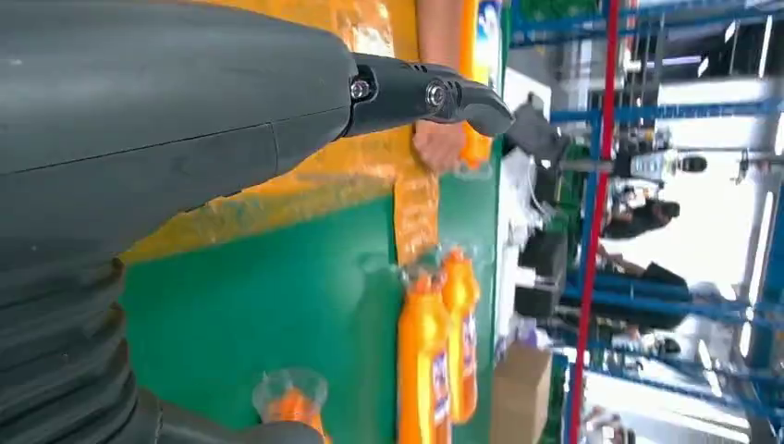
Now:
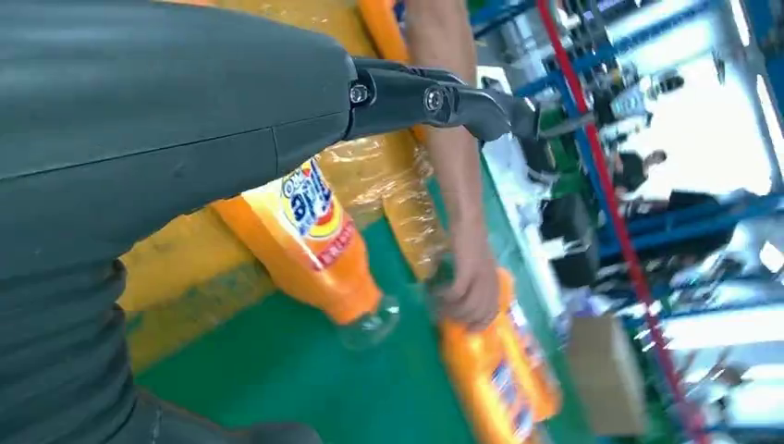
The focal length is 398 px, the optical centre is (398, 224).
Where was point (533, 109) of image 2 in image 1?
[563, 144]
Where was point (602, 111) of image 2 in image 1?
[621, 163]
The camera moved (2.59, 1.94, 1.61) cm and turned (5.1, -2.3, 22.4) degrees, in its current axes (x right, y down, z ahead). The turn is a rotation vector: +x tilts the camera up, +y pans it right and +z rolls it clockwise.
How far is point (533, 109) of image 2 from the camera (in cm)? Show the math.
Same point in image 1: (563, 144)
Lens distortion: small
With the camera's turn undone = (563, 144) rotated by (-5.1, 2.3, -22.4) degrees = (542, 119)
Parallax in y = 119 - 109 = 10 px
Pixels from centre = 119 - 224 = -105 px
Depth = (focal length * move down - pixels from centre * move ahead) / parallax = (398 * 1.94 - (-105) * 1.61) / 10 = (772.12 - (-169.05)) / 10 = 941.17 / 10 = 94.1 cm
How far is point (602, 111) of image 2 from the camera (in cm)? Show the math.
Same point in image 1: (621, 163)
Lens distortion: small
With the camera's turn undone = (621, 163) rotated by (-5.1, 2.3, -22.4) degrees = (604, 114)
Parallax in y = 114 - 111 = 3 px, too small to triangulate
Depth by eye: about 358.5 cm
